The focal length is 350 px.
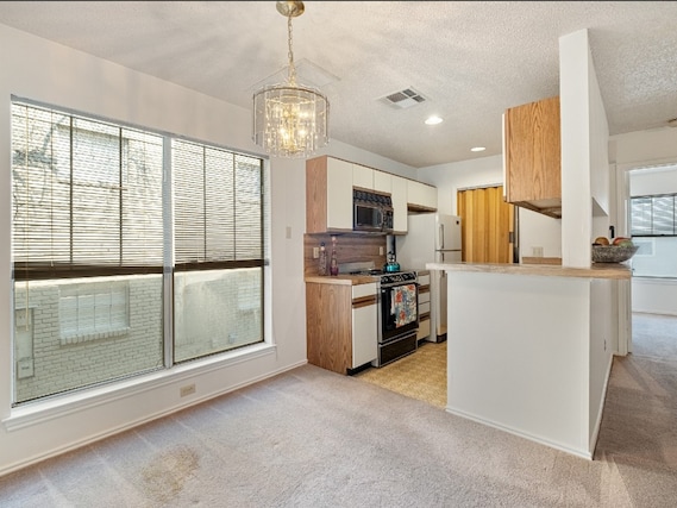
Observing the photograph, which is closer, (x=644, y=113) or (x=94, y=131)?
(x=94, y=131)

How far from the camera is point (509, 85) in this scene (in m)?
2.72

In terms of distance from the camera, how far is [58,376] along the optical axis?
7.45ft

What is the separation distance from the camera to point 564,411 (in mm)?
2159

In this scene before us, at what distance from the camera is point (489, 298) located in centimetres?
244

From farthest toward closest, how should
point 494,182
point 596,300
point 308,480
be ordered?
point 494,182 → point 596,300 → point 308,480

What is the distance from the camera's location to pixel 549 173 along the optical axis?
2394mm

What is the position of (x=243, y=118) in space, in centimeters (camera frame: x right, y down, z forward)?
(-87, -124, 319)

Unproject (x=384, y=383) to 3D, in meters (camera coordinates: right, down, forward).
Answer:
(0.43, 1.21, 3.26)

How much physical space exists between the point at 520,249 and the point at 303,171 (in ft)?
10.0

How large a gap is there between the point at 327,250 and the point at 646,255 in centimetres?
645

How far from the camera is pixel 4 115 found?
1976mm

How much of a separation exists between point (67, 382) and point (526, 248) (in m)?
4.96

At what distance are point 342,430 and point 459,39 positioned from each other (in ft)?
8.60

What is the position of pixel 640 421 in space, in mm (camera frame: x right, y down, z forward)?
(2151, 1194, 2517)

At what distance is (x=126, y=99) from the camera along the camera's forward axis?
2.46m

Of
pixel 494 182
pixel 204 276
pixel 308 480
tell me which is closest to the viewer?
pixel 308 480

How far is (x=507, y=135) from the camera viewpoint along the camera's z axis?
8.47ft

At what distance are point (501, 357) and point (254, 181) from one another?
8.49 ft

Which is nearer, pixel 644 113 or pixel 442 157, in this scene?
pixel 644 113

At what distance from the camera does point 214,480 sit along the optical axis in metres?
1.89

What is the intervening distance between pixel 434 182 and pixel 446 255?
133cm

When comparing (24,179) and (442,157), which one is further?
(442,157)
